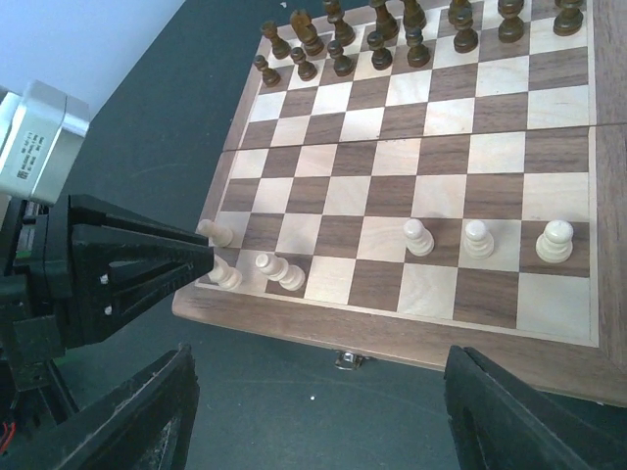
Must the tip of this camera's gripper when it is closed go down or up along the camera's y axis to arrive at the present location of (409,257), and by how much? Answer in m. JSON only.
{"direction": "up", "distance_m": 0.021}

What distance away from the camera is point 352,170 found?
26.9 cm

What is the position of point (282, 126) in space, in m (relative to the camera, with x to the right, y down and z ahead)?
(-0.022, -0.090, 0.316)

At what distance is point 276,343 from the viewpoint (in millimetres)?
272

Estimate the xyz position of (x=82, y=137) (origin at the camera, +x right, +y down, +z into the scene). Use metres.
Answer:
(-0.095, -0.041, 0.160)

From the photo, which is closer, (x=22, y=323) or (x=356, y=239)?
(x=22, y=323)

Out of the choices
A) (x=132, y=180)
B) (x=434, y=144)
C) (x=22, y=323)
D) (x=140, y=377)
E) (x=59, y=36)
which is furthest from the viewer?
(x=59, y=36)

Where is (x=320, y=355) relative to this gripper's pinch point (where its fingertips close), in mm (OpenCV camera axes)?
(5, 46, 159)

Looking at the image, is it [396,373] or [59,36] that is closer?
[396,373]

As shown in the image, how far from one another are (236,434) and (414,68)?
0.948ft

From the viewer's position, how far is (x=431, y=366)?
0.682ft

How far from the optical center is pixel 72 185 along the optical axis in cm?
47.8

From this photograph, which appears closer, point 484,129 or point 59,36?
point 484,129

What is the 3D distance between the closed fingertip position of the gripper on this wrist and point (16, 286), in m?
0.133

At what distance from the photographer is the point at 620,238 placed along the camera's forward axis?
18.6cm

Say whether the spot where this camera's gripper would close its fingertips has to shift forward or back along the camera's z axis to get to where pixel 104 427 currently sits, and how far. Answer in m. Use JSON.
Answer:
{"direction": "back", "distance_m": 0.037}

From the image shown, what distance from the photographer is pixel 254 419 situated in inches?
10.14

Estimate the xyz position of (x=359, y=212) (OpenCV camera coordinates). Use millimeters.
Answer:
(33, -15, 254)

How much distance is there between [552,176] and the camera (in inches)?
8.27

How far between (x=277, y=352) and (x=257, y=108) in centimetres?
20.9

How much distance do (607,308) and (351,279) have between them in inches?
5.11

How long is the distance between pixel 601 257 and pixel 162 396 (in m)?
0.206

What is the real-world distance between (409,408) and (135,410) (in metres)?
0.190

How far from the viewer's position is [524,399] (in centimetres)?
6.4

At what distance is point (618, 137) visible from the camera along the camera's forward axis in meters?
0.203

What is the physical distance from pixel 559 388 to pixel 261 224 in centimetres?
20.4

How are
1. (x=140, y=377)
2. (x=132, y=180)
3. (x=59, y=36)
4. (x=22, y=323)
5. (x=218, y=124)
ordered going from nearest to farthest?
(x=140, y=377), (x=22, y=323), (x=218, y=124), (x=132, y=180), (x=59, y=36)
